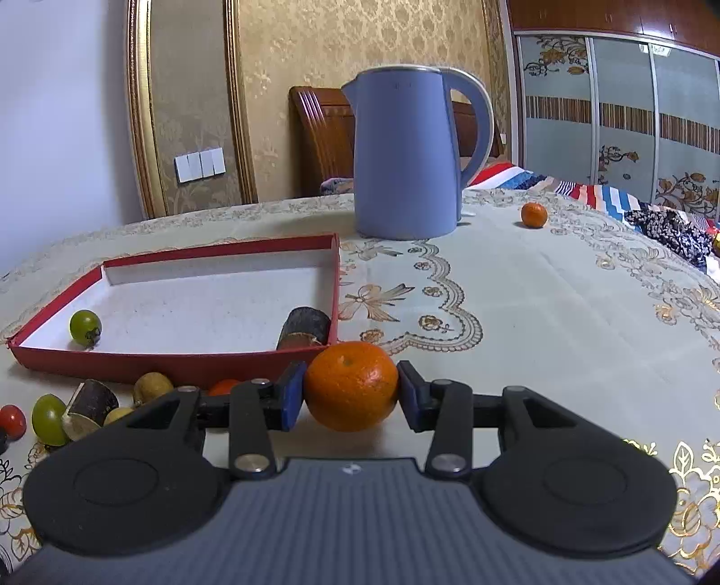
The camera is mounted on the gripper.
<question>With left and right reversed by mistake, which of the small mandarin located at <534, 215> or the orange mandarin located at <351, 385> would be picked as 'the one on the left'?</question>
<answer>The small mandarin</answer>
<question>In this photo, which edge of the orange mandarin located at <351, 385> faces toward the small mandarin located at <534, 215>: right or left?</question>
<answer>Right</answer>
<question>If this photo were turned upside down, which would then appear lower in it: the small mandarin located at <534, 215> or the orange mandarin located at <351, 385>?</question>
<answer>The small mandarin</answer>
